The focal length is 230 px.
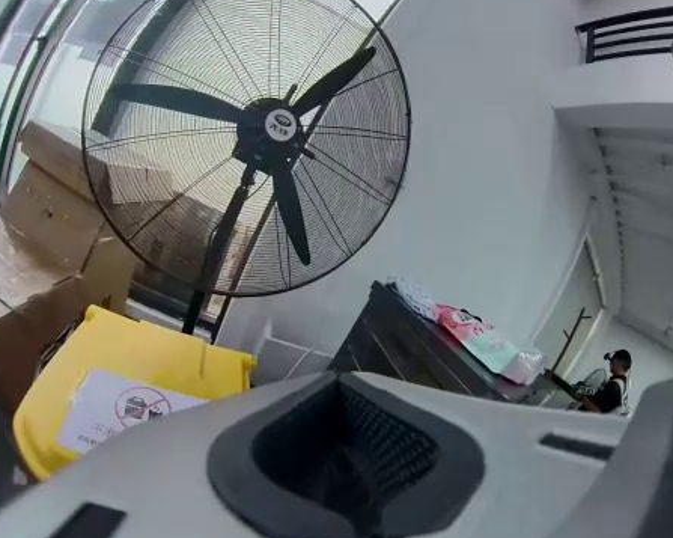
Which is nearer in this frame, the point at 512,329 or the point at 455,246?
the point at 455,246

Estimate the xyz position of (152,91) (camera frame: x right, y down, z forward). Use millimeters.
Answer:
(-343, -330, 285)

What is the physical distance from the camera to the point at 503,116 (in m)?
0.900

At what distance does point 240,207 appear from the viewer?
0.548 m

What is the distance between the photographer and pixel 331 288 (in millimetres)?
936

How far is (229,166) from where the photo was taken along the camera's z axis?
458 millimetres

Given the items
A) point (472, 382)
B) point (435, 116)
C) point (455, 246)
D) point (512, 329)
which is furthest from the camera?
point (512, 329)

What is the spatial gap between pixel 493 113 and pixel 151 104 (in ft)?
4.499

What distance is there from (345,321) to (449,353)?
65.5 cm

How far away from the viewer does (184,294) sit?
4.062ft

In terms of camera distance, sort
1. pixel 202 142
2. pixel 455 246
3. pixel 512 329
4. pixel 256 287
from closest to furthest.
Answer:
pixel 202 142
pixel 256 287
pixel 455 246
pixel 512 329

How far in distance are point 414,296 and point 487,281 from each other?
3.054 ft

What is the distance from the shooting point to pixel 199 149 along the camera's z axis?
0.398m

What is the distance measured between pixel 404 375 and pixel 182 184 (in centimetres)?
62.3

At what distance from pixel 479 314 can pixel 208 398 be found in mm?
1460

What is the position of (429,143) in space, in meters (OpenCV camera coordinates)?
(0.399, -0.535, 0.856)

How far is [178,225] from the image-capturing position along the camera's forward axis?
1.486 ft

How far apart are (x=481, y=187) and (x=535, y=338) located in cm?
173.5

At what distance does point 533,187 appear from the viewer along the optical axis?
3.655 ft

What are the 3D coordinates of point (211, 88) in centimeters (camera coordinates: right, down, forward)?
(-24.5, -35.3, 34.0)

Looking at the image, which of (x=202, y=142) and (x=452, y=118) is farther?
(x=452, y=118)

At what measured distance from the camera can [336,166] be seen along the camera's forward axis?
55.9 cm

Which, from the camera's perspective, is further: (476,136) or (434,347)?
(476,136)
